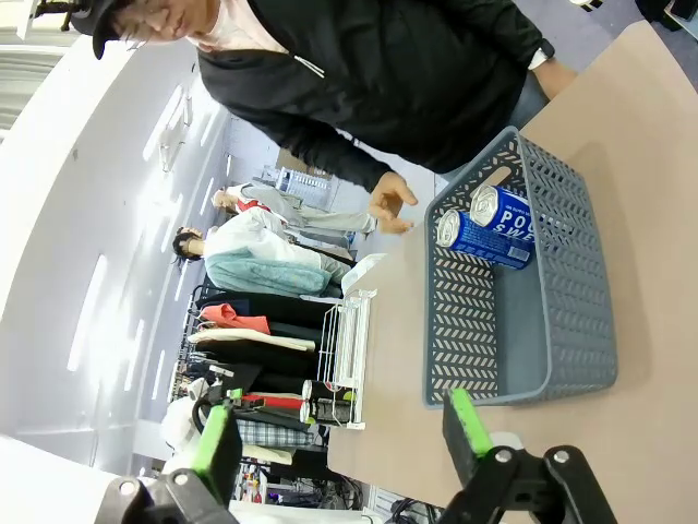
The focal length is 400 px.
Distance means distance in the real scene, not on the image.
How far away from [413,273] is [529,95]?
0.47m

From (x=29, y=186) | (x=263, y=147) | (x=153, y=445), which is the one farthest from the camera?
(x=263, y=147)

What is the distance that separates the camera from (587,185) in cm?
44.6

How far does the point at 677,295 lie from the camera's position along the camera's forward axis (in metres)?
0.29

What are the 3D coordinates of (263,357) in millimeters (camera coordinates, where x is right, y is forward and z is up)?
(-395, 1750, -401)

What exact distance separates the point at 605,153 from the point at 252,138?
5.42 m

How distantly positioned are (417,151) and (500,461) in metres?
0.75

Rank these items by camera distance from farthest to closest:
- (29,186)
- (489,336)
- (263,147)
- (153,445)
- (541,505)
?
(263,147), (153,445), (29,186), (489,336), (541,505)

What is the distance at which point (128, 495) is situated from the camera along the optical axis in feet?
0.24

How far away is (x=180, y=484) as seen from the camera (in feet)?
0.27

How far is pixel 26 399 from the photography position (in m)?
1.94

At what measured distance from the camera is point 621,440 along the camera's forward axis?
31.2 centimetres

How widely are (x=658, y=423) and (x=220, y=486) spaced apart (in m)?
0.39

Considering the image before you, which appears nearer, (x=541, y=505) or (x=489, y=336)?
(x=541, y=505)

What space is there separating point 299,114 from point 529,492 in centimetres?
73.1

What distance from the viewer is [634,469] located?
11.11 inches

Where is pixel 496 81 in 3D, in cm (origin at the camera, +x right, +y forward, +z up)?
(27.0, 63.5, 34.6)

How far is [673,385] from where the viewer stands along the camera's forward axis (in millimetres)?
272

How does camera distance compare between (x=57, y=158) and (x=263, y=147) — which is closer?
(x=57, y=158)

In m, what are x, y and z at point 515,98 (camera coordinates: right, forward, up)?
(0.320, 0.668, 0.330)

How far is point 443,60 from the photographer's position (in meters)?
0.59

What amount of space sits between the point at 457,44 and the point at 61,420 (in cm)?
347.2

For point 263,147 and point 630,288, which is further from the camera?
point 263,147
